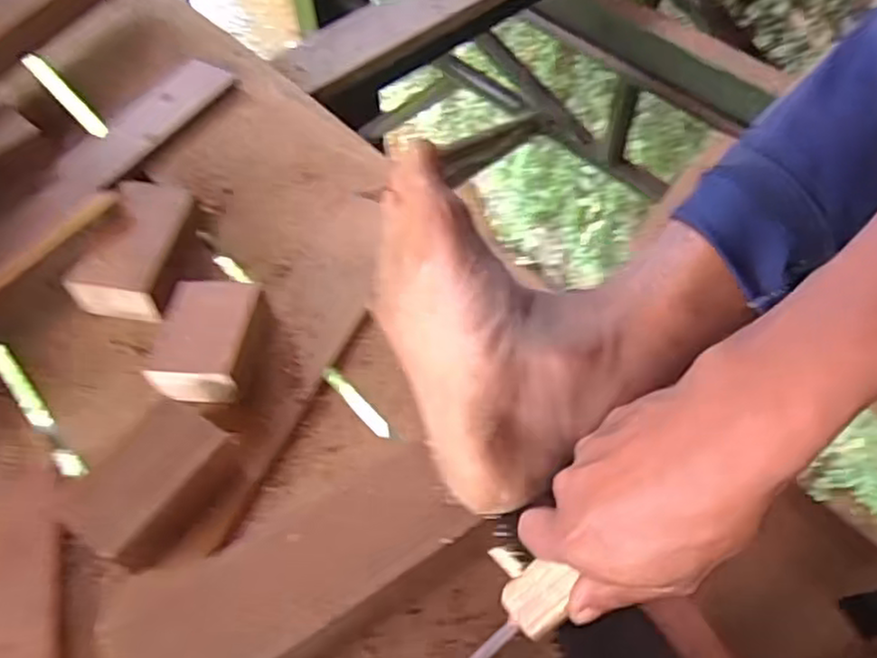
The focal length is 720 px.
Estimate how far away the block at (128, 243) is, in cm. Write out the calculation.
Endpoints: (154, 183), (104, 316)
Actual size ≈ 12.6 cm
Size in pixels = √((154 - 104)² + (316 - 183)²) = 142 px
Distance from the camera = focal length · actual size / size in pixels = 720 · 12.6 / 142 = 63.9 cm
